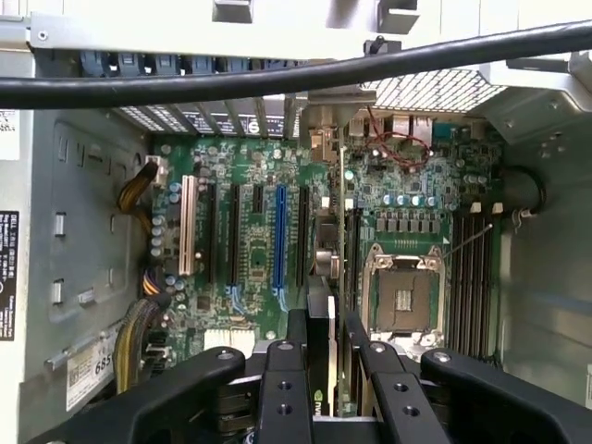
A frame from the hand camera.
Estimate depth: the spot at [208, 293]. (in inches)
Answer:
12.9
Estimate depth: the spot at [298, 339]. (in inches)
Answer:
4.8
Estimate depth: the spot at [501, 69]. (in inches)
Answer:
7.9
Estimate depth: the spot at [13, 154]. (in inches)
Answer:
7.0
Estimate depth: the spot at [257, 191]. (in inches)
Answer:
12.7
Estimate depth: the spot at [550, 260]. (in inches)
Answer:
11.0
